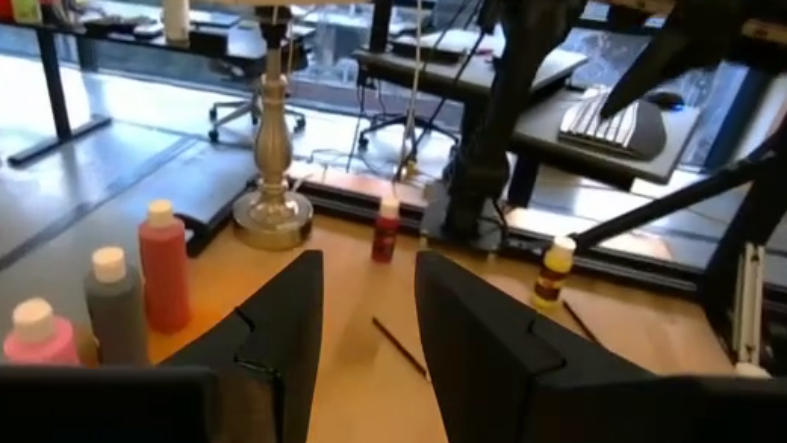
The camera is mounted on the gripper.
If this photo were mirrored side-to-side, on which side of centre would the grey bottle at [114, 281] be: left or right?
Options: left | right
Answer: right
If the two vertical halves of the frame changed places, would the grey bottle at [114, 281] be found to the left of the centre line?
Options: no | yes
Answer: no
